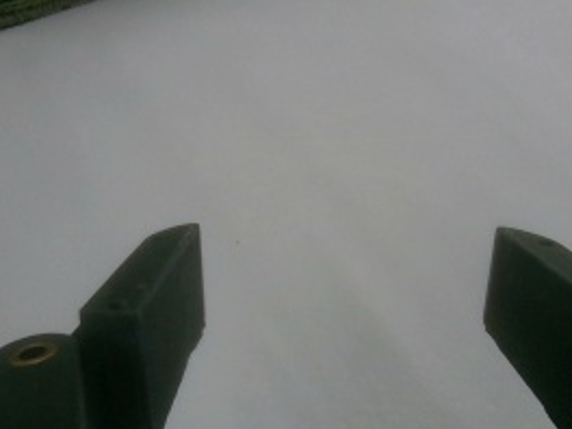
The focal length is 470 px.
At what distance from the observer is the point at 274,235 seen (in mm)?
235

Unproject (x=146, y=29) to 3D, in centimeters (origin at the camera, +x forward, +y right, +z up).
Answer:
(33.0, -9.6, 12.8)

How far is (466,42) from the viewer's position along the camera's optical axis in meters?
0.32

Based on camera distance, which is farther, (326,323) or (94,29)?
(94,29)

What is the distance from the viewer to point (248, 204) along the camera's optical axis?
24.6cm

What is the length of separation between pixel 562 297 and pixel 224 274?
16.6 centimetres

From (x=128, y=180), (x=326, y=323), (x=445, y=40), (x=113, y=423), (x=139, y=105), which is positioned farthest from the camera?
(x=445, y=40)

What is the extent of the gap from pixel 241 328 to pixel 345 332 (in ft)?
0.15

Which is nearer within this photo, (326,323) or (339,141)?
(326,323)

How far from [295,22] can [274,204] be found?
15.9cm

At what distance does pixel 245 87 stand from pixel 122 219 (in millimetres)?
115

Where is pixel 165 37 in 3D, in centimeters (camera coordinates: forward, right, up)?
(32.5, -8.1, 12.0)

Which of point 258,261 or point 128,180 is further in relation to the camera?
point 128,180

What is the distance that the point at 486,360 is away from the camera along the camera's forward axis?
0.20 m

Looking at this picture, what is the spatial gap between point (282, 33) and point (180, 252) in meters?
0.27

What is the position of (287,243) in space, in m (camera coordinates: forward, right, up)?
(0.232, 0.001, -0.014)

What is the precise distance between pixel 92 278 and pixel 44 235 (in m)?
0.04

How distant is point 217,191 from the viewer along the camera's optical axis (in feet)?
0.82

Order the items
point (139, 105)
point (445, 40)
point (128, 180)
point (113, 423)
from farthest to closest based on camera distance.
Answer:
1. point (445, 40)
2. point (139, 105)
3. point (128, 180)
4. point (113, 423)

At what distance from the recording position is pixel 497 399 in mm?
188

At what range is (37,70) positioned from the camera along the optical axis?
0.31 metres

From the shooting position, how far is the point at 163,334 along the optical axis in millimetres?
77

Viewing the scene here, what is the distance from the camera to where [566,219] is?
0.24 metres
